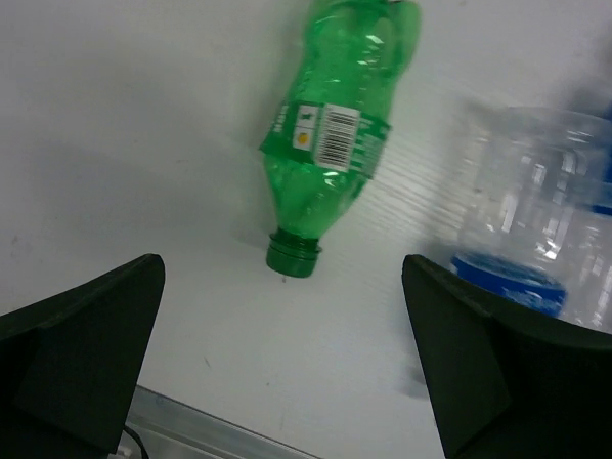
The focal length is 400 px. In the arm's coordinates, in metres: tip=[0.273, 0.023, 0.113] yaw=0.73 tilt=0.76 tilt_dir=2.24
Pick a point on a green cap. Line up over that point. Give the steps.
Green cap: pixel (293, 253)
Going straight down, the gripper lands at: (279, 229)
Error right in the picture ≈ 0.008 m
Error up in the picture ≈ -0.014 m
Picture right, in the arm's axes = (cos(yaw), sin(yaw)) = (cos(0.73), sin(0.73)) = (0.745, 0.667)
Picture up, in the arm's axes = (-sin(yaw), cos(yaw)) = (-0.667, 0.745)
Move = error right * picture right + error up * picture up = 0.008 * (0.745, 0.667) + (-0.014) * (-0.667, 0.745) = (0.015, -0.005) m
Goal = tip + move = (0.273, 0.023) + (0.015, -0.005) = (0.288, 0.018) m
Distance to move = sqrt(0.015^2 + (-0.005)^2) = 0.016 m
Lined up before moving (within 0.02 m)? 0.016 < 0.02, so yes
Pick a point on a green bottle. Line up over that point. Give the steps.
Green bottle: pixel (322, 145)
Going straight down, the gripper lands at: (279, 229)
Error right in the picture ≈ 0.022 m
Error up in the picture ≈ 0.045 m
Picture right, in the arm's axes = (cos(yaw), sin(yaw)) = (cos(0.73), sin(0.73)) = (0.745, 0.667)
Picture up, in the arm's axes = (-sin(yaw), cos(yaw)) = (-0.667, 0.745)
Move = error right * picture right + error up * picture up = 0.022 * (0.745, 0.667) + 0.045 * (-0.667, 0.745) = (-0.014, 0.048) m
Goal = tip + move = (0.273, 0.023) + (-0.014, 0.048) = (0.259, 0.071) m
Distance to move = sqrt((-0.014)^2 + 0.048^2) = 0.050 m
Lined up before moving (within 0.02 m)? 0.050 >= 0.02, so no
